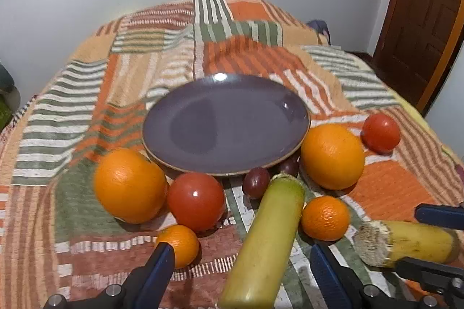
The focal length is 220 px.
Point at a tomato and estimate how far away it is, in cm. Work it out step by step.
Pixel: (196, 201)
Endpoints: (172, 182), (220, 218)
Size in pixels = √((220 − 172)² + (218 − 182)²) = 60 px
Real size ≈ 4.6 cm
Distance = focal length × real size / size in pixels = 220 × 4.6 / 60 = 16.9 cm
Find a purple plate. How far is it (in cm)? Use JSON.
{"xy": [185, 157], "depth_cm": 20.9}
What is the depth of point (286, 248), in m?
0.140
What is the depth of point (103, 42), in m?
0.358
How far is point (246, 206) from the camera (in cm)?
18.6
